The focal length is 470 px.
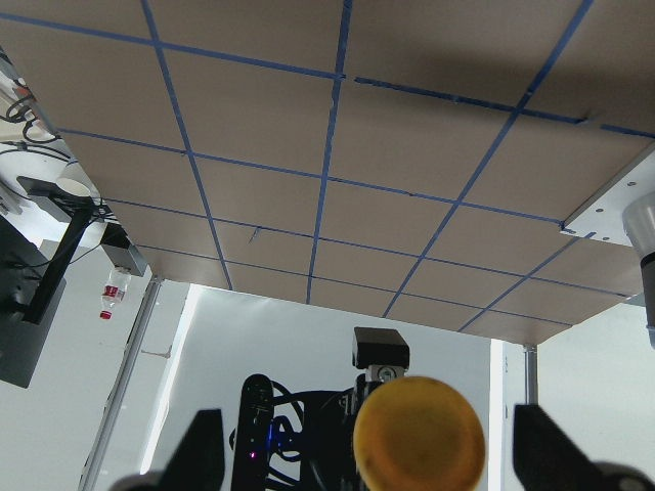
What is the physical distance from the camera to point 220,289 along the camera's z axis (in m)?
1.50

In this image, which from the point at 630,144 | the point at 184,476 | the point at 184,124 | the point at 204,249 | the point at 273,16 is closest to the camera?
the point at 184,476

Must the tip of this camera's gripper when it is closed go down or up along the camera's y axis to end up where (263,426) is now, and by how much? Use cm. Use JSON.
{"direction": "down", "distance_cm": 6.8}

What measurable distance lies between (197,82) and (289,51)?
15.7 cm

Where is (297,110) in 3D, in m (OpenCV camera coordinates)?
(-0.053, -0.191, 0.688)

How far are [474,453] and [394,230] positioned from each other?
773 millimetres

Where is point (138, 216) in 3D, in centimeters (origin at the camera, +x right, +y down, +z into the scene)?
(-45.0, -6.0, 109.3)

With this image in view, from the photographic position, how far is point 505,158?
0.71 metres

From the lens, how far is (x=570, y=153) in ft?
2.22

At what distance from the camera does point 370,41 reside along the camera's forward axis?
1.829ft

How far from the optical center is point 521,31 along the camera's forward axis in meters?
0.51

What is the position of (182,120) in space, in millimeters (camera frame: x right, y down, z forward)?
(-238, -193, 746)

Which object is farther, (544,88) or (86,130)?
(86,130)

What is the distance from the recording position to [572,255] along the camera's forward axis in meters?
0.94

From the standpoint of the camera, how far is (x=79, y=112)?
768mm

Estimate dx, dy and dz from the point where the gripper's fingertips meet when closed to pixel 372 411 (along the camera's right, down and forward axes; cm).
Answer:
(0.7, 1.9, 6.0)

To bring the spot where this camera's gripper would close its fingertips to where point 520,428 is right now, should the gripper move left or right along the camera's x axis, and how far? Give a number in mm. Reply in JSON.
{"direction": "right", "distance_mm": 45}

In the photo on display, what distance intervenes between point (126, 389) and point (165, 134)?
0.86m

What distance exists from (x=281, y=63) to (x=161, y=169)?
1.280ft

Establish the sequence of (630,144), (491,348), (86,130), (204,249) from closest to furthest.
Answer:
(630,144) < (86,130) < (204,249) < (491,348)

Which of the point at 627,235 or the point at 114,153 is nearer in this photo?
the point at 627,235

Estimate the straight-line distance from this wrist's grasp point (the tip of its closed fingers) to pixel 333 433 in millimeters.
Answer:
167

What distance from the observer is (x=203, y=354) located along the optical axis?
93.98 inches

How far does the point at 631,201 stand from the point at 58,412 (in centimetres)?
246.3

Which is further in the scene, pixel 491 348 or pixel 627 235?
pixel 491 348

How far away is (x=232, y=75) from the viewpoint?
25.31 inches

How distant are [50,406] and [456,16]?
8.112ft
